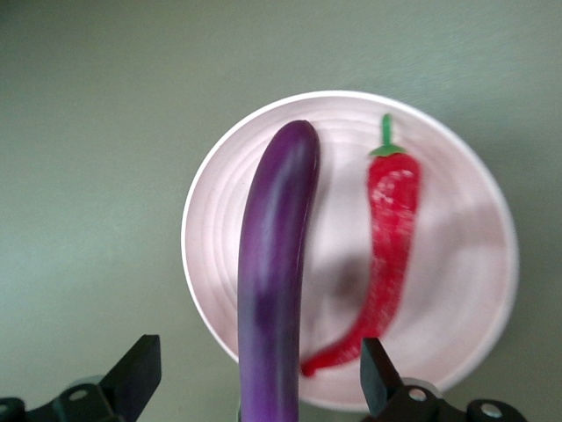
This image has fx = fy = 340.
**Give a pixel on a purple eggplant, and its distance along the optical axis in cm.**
(277, 237), 18.9 centimetres

